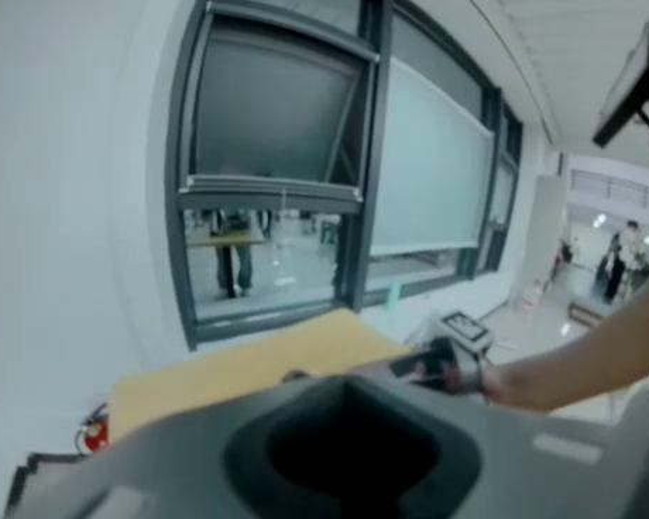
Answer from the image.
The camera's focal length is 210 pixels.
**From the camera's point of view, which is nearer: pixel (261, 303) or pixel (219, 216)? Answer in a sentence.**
Pixel (261, 303) is in front.

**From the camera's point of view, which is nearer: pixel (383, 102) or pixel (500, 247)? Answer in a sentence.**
Pixel (383, 102) is in front.

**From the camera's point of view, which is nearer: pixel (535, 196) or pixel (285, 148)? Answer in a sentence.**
Pixel (285, 148) is in front.

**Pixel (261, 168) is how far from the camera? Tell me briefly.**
1.06 m.

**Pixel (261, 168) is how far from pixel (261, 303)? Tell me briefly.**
roughly 0.77 m

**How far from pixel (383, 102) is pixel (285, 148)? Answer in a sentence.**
It comes to 0.57 m.

